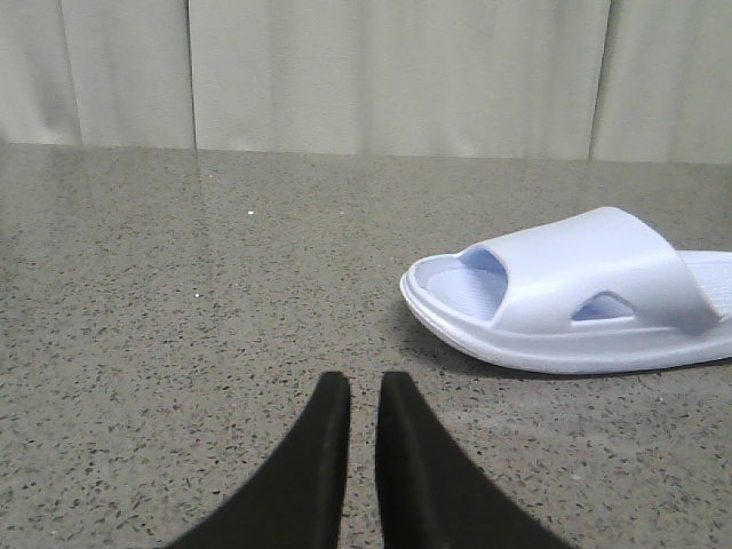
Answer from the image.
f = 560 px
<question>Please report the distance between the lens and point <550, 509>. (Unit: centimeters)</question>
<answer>around 19.8 cm</answer>
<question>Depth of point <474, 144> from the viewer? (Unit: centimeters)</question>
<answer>around 63.6 cm</answer>
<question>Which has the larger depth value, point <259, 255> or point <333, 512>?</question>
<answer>point <259, 255></answer>
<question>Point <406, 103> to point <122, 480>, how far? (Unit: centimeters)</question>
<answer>around 49.9 cm</answer>
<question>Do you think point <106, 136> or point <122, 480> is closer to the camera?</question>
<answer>point <122, 480></answer>
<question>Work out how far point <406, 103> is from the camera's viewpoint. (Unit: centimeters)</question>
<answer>around 61.8 cm</answer>
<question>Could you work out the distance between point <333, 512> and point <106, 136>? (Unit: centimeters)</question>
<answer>around 63.3 cm</answer>
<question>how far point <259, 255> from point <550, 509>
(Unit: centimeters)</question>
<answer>around 24.3 cm</answer>
